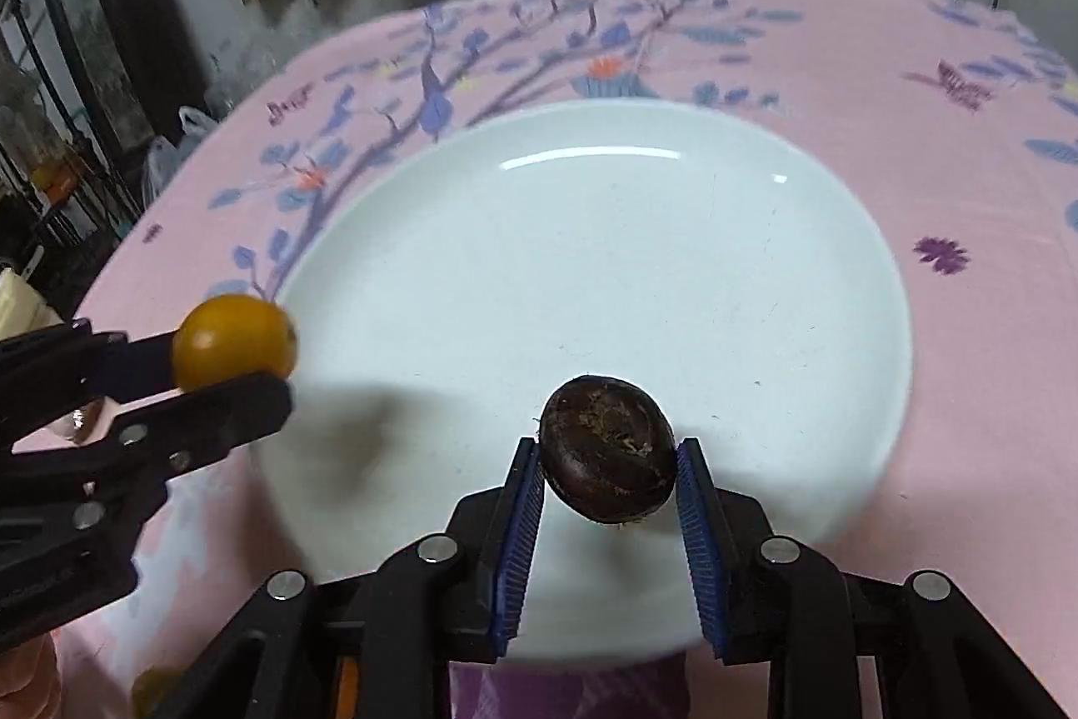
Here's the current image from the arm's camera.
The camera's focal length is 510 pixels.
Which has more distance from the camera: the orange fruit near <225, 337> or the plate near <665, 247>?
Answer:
The plate, by depth.
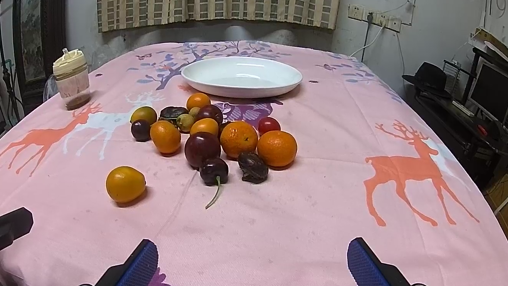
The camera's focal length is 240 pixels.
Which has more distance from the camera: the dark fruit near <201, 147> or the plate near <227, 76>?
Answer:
The plate, by depth.
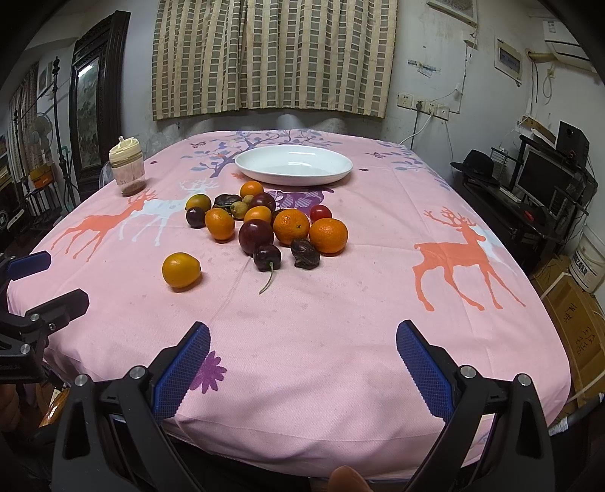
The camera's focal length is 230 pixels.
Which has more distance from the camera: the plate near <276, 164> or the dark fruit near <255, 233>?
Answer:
The plate, by depth.
